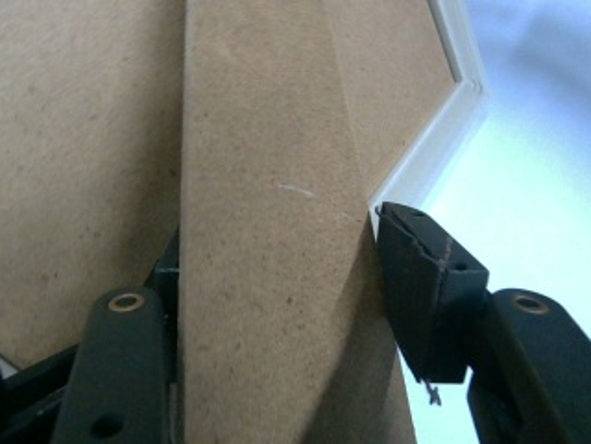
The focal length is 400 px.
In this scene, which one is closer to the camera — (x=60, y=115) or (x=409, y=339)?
(x=409, y=339)

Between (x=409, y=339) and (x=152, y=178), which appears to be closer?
(x=409, y=339)

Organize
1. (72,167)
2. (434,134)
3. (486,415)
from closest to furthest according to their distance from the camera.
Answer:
1. (486,415)
2. (72,167)
3. (434,134)

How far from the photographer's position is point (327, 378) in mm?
80

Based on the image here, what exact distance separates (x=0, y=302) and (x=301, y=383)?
4.16 inches

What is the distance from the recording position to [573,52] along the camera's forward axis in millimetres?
281

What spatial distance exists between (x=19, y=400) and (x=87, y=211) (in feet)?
0.272

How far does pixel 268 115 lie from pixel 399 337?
2.38 inches

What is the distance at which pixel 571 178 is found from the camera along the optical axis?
226mm

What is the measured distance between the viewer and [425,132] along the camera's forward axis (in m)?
0.221

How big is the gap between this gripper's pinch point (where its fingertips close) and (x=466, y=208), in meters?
0.121

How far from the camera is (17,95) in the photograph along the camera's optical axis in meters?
0.129

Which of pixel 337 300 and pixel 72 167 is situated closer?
pixel 337 300

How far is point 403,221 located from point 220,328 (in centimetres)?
4.7

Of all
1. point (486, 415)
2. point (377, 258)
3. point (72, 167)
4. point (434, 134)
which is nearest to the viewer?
point (486, 415)

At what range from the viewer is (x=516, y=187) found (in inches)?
8.44

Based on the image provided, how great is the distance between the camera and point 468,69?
24.7cm

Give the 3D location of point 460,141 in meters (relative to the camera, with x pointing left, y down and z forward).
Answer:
(-0.088, -0.043, 0.220)

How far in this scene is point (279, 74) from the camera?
0.368ft

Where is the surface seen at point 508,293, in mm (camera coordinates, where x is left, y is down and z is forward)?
(-39, 13, 77)

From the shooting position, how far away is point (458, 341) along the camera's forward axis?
0.079 m

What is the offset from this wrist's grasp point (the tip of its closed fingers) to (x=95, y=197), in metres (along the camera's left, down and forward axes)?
(0.070, -0.016, 0.020)

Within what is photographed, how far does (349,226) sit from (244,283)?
30 millimetres

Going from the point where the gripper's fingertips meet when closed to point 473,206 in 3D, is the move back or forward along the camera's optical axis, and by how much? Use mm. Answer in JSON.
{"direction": "forward", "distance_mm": 89}

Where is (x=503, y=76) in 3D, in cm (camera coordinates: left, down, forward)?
(-12.7, -8.9, 25.5)

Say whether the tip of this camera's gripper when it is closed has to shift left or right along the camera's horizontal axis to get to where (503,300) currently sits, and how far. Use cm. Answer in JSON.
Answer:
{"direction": "right", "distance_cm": 3.6}

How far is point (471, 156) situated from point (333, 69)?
12.5 centimetres
